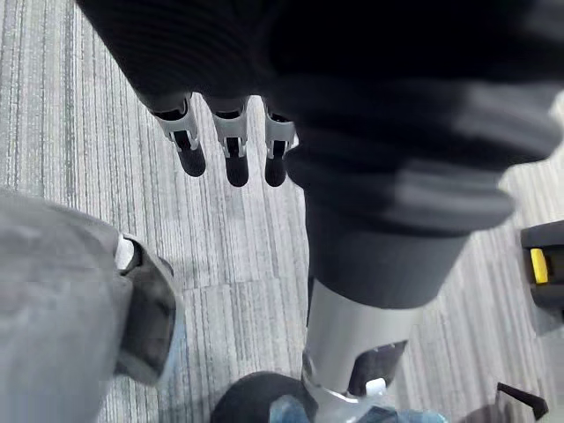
In three-dimensional space, how far apart are the point at (178,89) and the point at (261,186)? 39.4 centimeters
the point at (6,296) vs the point at (261,186), which is further away the point at (261,186)
Between the point at (526,280) and the point at (23,263), which is further from where the shot was taken? the point at (526,280)
How long would a straight line from the point at (6,296) to the point at (526,280) be? 121.4 centimeters
The point at (475,196) — depth? 6.2 centimeters
So how far is the point at (23,263) from the point at (475,196)? 13.9 centimeters
